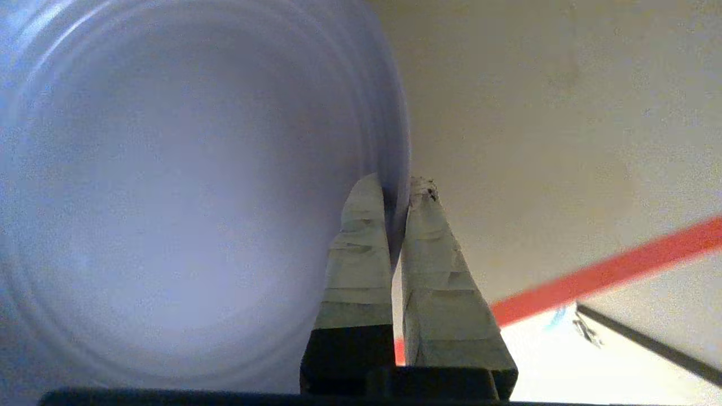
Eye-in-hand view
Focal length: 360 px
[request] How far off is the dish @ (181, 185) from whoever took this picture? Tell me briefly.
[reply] Depth: 6.4 in.
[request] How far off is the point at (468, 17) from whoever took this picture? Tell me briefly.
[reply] Depth: 5.8 in.
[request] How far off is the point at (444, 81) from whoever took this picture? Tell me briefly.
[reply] Depth: 5.7 in.
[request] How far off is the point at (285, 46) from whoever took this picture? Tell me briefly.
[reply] Depth: 5.9 in.
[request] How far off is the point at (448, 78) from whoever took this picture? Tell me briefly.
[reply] Depth: 5.7 in.
